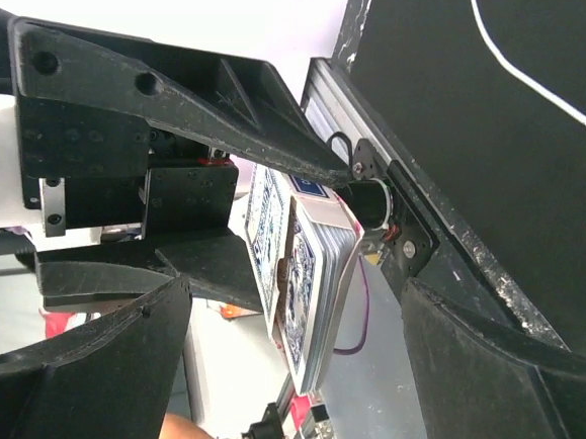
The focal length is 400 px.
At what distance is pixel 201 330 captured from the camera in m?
2.49

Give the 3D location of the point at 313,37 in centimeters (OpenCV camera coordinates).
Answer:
(3.3, -29.2, 64.6)

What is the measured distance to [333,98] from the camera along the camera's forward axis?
62.8 cm

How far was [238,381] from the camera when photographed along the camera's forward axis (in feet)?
7.53

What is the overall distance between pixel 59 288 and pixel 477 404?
0.581ft

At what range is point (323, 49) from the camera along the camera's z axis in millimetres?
659

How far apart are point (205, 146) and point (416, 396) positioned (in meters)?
0.41

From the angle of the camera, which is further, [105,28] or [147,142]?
[105,28]

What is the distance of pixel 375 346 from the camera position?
55.9 centimetres

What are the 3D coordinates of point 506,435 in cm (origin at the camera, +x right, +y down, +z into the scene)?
(3.9, 4.0, 7.1)

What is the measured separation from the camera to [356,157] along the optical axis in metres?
0.57

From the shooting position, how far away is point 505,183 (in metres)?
0.33

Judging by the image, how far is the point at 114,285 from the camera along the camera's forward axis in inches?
7.36

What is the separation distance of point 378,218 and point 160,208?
12.69 inches

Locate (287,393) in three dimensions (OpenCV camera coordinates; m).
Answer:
(-0.012, 0.412, 0.922)

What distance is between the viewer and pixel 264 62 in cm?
18.9

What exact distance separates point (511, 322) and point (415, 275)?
0.13m

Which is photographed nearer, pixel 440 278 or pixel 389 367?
pixel 440 278

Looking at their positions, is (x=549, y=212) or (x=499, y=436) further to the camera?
(x=549, y=212)

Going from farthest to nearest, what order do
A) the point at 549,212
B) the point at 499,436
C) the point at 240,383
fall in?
the point at 240,383, the point at 549,212, the point at 499,436

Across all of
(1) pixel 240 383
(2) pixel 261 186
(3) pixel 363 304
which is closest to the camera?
(2) pixel 261 186

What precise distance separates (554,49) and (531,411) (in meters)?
0.31

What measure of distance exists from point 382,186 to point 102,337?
43.1 centimetres
